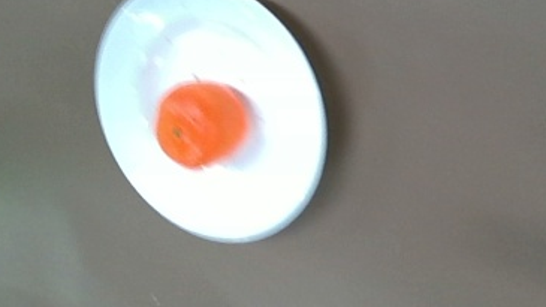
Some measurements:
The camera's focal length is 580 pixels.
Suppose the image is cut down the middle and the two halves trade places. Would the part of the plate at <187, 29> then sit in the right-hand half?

Yes.

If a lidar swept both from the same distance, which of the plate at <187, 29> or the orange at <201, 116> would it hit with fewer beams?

The orange.

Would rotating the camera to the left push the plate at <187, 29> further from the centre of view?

No.

